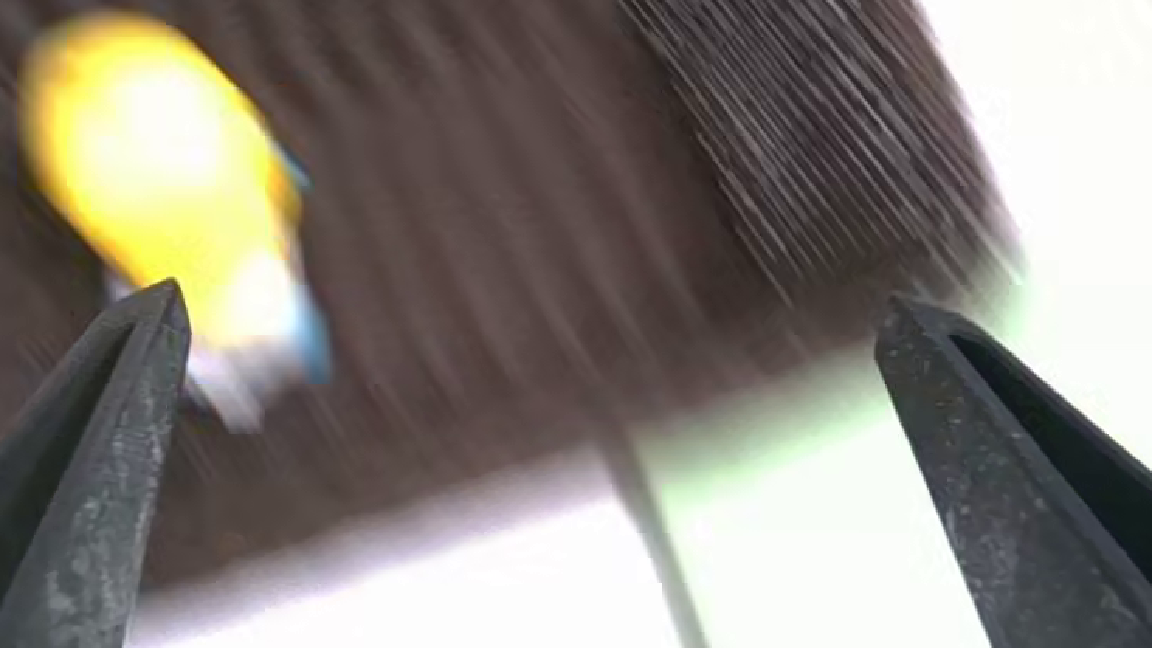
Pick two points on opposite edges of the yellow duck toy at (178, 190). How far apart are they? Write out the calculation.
Actual size ≈ 14.1 cm
Endpoints: (59, 29), (319, 380)
Size in pixels = √((319 - 59)² + (380 - 29)²) = 437 px
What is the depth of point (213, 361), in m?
0.30
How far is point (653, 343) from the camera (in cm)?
34.5
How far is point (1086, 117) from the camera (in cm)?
38.6
